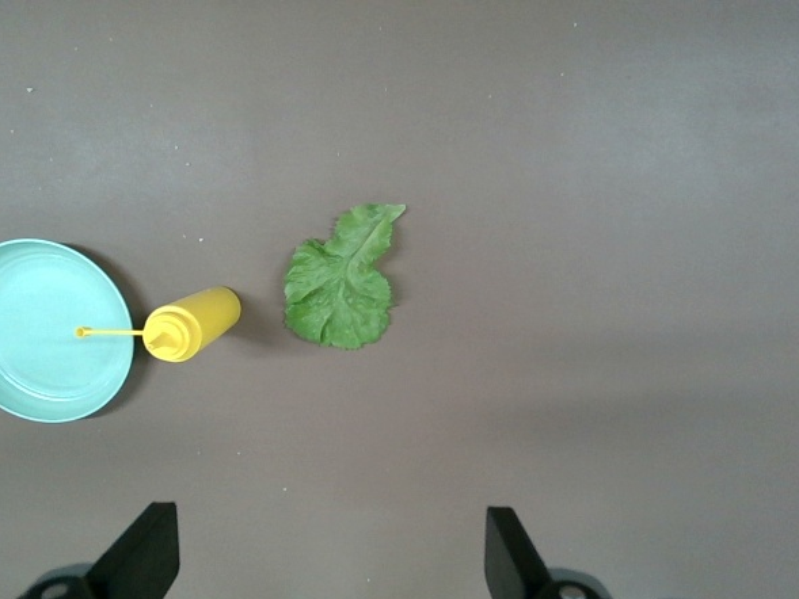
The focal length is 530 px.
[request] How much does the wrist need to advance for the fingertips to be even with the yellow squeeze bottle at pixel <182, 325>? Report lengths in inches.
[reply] Close to 10.4in.
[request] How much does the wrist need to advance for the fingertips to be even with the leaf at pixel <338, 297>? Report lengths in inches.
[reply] Close to 15.5in.
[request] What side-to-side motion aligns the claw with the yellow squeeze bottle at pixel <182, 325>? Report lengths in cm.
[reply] Maybe 13.8cm left.
